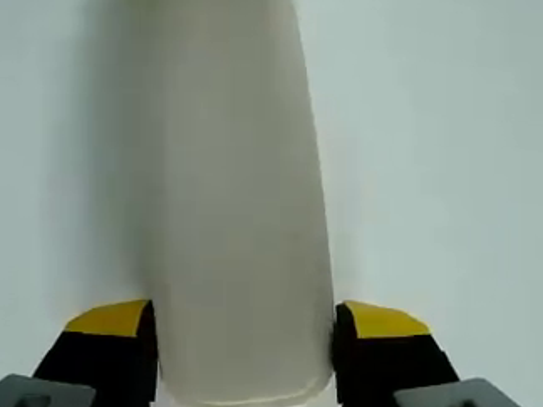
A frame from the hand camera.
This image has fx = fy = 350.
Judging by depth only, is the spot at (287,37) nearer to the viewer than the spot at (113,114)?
Yes
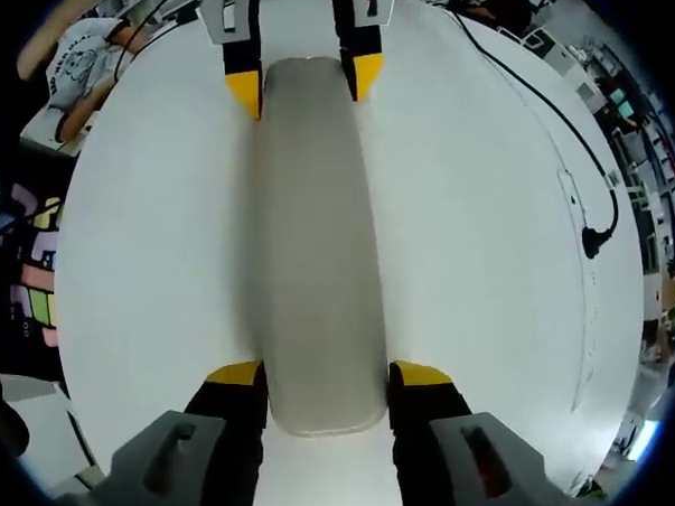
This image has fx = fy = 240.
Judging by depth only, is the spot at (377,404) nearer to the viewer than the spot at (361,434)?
Yes
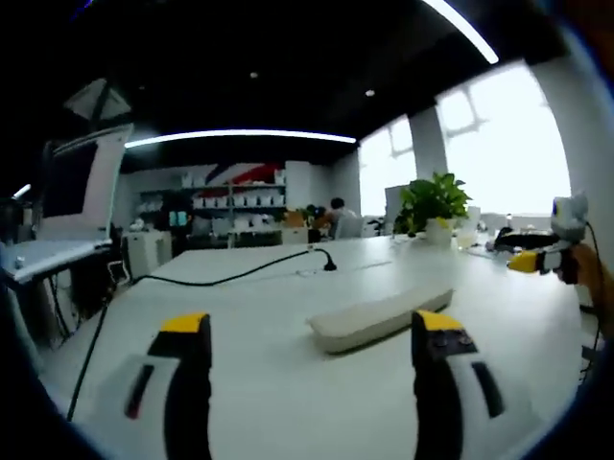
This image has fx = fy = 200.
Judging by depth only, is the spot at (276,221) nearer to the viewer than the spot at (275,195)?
Yes
